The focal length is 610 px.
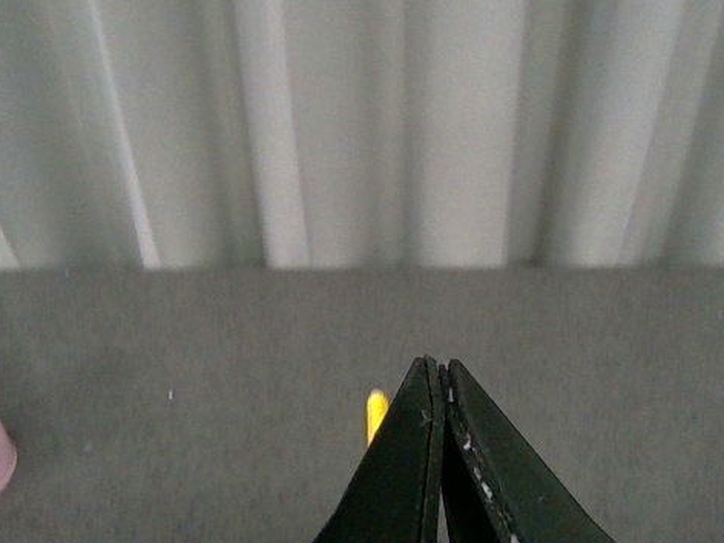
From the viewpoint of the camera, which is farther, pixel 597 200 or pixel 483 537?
pixel 597 200

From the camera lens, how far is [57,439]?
451mm

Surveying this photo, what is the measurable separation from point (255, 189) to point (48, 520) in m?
0.34

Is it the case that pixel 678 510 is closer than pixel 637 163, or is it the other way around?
pixel 678 510

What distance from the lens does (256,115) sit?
555 mm

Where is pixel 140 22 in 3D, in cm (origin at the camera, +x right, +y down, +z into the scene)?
(-18.6, -21.0, 50.4)

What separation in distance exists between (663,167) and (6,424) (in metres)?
0.61

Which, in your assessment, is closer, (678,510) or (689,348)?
(678,510)

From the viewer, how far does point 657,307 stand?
559 millimetres

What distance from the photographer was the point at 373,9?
51.9 centimetres

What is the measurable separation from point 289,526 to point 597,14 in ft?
1.55

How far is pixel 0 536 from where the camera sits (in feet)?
1.27

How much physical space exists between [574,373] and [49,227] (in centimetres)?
53.5

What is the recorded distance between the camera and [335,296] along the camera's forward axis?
0.59 meters

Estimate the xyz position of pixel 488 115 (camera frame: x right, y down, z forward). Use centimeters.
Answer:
(11.4, -14.0, 53.9)

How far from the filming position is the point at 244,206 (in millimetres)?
652

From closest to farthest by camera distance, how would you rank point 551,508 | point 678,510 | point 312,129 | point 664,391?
1. point 551,508
2. point 678,510
3. point 664,391
4. point 312,129

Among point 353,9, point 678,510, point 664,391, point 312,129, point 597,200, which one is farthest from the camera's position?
point 597,200

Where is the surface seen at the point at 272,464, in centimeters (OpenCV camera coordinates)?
(-6.1, 13.1, 42.5)

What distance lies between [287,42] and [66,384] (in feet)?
1.08

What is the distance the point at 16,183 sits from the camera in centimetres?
59.7

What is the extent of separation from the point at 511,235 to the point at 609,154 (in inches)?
5.13

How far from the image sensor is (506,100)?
52.7 centimetres
